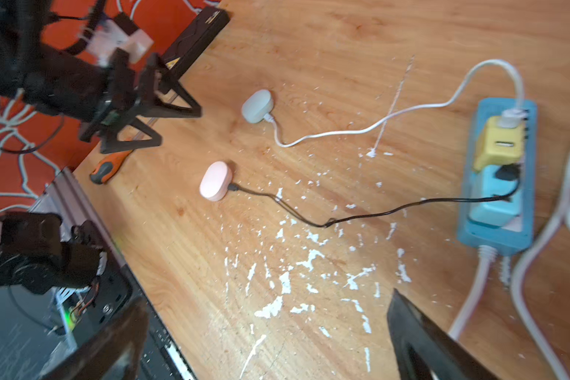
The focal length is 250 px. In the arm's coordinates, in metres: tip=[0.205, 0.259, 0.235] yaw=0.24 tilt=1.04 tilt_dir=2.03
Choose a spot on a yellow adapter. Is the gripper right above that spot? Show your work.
Yellow adapter: at (498, 142)
Where the gripper would land: (339, 322)
Offset right in the image ≈ 0.169 m
Offset up in the image ≈ 0.131 m
Image right, in the arm's axes = (cos(yaw), sin(yaw)) = (cos(0.24), sin(0.24)) = (0.971, 0.238)
Image up, in the arm's axes = (-sin(yaw), cos(yaw)) = (-0.238, 0.971)
Move = offset right · image right + offset up · image up = 0.169 · (0.971, 0.238) + 0.131 · (-0.238, 0.971) = (0.133, 0.167) m
Target = tip + move = (0.205, 0.259) + (0.133, 0.167) = (0.338, 0.426) m
Distance to move = √(0.133² + 0.167²) = 0.213 m
Lined up (within 0.02 m)? 0.213 ≥ 0.02, so no
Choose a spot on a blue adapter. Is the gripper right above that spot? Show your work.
Blue adapter: at (494, 204)
Where the gripper would land: (339, 322)
Offset right in the image ≈ 0.150 m
Offset up in the image ≈ 0.081 m
Image right, in the arm's axes = (cos(yaw), sin(yaw)) = (cos(0.24), sin(0.24)) = (0.971, 0.238)
Image up, in the arm's axes = (-sin(yaw), cos(yaw)) = (-0.238, 0.971)
Move = offset right · image right + offset up · image up = 0.150 · (0.971, 0.238) + 0.081 · (-0.238, 0.971) = (0.126, 0.114) m
Target = tip + move = (0.205, 0.259) + (0.126, 0.114) = (0.331, 0.373) m
Distance to move = √(0.126² + 0.114²) = 0.170 m
Lined up (within 0.02 m)? 0.170 ≥ 0.02, so no
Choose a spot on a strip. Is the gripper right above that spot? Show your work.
Strip: at (498, 241)
Where the gripper would land: (339, 322)
Offset right in the image ≈ 0.158 m
Offset up in the image ≈ 0.060 m
Image right, in the arm's axes = (cos(yaw), sin(yaw)) = (cos(0.24), sin(0.24)) = (0.971, 0.238)
Image up, in the arm's axes = (-sin(yaw), cos(yaw)) = (-0.238, 0.971)
Move = offset right · image right + offset up · image up = 0.158 · (0.971, 0.238) + 0.060 · (-0.238, 0.971) = (0.139, 0.096) m
Target = tip + move = (0.205, 0.259) + (0.139, 0.096) = (0.344, 0.355) m
Distance to move = √(0.139² + 0.096²) = 0.169 m
Lined up (within 0.02 m)? 0.169 ≥ 0.02, so no
